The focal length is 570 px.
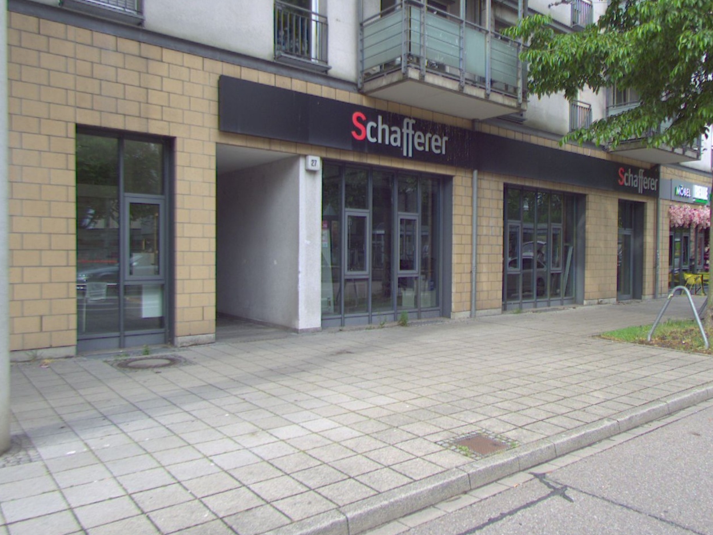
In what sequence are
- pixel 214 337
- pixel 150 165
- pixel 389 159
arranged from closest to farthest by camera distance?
pixel 214 337, pixel 150 165, pixel 389 159

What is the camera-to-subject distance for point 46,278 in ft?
24.6

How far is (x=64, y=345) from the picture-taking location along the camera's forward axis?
25.1 feet

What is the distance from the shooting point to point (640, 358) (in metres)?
7.73

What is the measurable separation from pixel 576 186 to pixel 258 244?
8.65m

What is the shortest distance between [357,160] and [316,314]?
2.80 metres

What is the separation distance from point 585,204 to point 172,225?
11270mm

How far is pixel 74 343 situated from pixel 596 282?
1280 centimetres

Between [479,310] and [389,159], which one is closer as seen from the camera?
[389,159]

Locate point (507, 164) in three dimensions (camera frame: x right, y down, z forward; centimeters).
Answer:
(342, -225, 1266)

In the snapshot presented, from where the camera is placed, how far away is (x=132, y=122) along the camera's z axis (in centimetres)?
804

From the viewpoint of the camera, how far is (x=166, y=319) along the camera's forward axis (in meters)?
8.78

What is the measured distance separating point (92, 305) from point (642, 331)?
9.52m

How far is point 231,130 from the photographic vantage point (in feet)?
28.9

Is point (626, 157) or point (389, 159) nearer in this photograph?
point (389, 159)

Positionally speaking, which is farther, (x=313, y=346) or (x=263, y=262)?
(x=263, y=262)

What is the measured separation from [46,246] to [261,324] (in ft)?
14.0

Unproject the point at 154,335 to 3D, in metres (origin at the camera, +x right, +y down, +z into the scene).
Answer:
(-3.00, 0.98, 8.70)

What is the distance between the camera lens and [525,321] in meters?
11.5

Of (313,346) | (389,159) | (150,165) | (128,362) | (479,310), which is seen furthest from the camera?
(479,310)

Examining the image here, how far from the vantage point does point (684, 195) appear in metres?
18.4

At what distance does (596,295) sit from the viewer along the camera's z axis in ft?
50.4

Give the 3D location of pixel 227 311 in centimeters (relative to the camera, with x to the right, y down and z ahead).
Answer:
(-270, 90, 1217)
